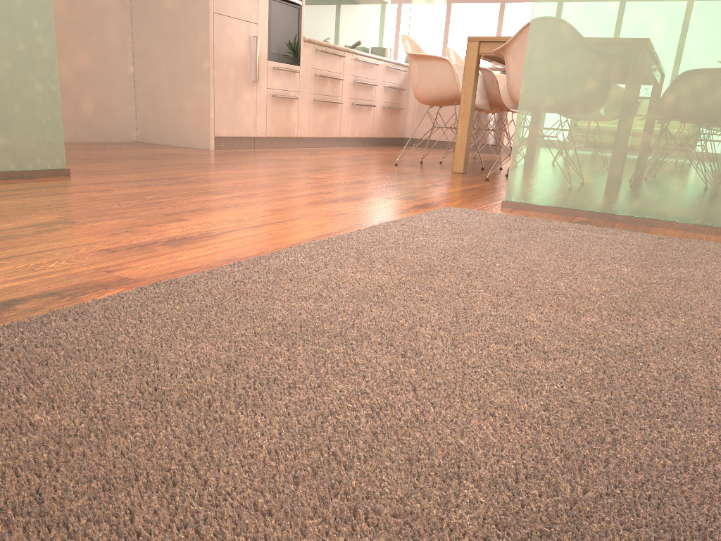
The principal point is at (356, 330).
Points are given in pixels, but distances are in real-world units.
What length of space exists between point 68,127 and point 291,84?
6.03ft

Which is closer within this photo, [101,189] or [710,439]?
[710,439]

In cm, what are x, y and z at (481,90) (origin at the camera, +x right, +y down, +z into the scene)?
(90, -171, 443)

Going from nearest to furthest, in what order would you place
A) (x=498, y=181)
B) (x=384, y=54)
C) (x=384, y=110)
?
(x=498, y=181) → (x=384, y=110) → (x=384, y=54)

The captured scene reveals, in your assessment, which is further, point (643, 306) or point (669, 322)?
point (643, 306)

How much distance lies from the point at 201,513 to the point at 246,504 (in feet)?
0.12

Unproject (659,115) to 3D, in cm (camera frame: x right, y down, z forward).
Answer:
(107, -76, 219)

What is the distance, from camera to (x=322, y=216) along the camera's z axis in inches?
78.1

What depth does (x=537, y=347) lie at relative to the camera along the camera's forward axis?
876mm

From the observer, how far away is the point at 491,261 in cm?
141

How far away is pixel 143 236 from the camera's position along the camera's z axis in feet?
4.96

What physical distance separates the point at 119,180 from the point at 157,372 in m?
2.02

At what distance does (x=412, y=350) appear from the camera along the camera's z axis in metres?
0.84

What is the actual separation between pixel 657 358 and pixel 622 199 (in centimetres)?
164

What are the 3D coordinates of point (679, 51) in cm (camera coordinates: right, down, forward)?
(110, -95, 211)

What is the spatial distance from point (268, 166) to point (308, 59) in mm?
2262

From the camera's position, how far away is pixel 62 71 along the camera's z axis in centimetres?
411

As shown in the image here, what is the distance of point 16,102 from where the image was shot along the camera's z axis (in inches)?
89.7

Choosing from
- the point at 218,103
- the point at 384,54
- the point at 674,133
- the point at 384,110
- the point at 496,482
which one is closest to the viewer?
the point at 496,482

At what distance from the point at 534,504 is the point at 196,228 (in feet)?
4.40

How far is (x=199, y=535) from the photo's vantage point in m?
0.45

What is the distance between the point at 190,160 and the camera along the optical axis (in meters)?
3.54

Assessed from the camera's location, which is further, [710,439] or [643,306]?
[643,306]
